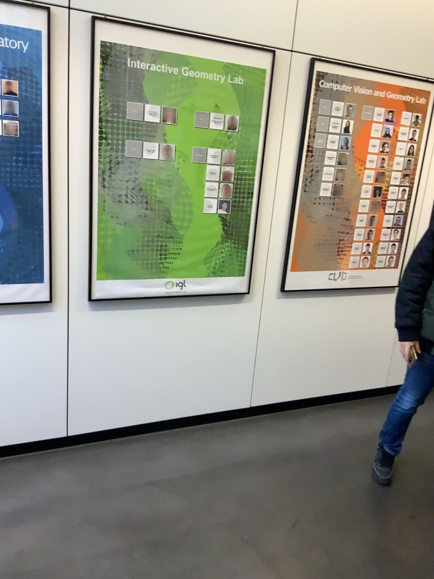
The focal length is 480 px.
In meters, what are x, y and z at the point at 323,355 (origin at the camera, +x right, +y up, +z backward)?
(0.71, -0.48, -3.21)

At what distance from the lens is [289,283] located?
2922 mm

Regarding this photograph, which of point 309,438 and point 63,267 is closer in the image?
point 63,267

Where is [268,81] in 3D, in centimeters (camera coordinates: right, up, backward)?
(27, 105, -250)

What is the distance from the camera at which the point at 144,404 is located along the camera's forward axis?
2.76 m

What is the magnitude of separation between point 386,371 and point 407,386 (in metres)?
1.14

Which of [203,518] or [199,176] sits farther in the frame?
[199,176]

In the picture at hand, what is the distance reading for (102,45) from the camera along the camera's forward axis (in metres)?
2.13

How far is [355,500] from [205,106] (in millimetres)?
2100

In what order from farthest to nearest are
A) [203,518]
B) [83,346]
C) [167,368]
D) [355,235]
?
[355,235] → [167,368] → [83,346] → [203,518]

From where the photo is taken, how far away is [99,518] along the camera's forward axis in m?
2.14

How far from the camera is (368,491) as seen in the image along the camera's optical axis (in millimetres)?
2488

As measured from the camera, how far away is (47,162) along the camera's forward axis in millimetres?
2170

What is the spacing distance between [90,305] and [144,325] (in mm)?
321

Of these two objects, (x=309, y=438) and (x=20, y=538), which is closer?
(x=20, y=538)

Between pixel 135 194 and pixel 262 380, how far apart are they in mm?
1428

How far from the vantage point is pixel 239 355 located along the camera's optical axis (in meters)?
2.93

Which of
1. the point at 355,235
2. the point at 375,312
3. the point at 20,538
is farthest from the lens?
the point at 375,312

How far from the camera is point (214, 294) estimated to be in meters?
2.72

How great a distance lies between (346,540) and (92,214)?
1897mm

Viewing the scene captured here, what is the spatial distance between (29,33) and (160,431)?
212 cm

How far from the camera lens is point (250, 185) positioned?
8.59 feet

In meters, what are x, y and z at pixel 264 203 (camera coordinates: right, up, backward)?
(0.27, 0.44, -2.69)
